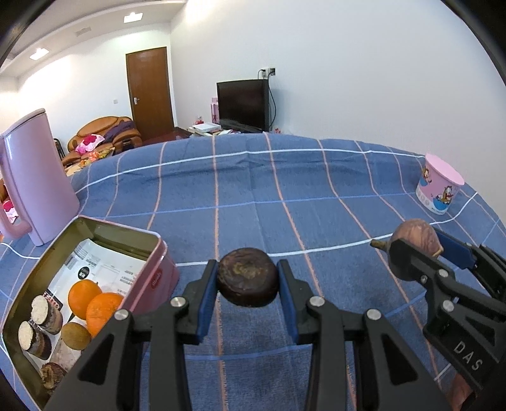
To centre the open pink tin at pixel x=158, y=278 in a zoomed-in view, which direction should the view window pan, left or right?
left
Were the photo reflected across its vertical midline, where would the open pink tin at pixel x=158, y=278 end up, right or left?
right
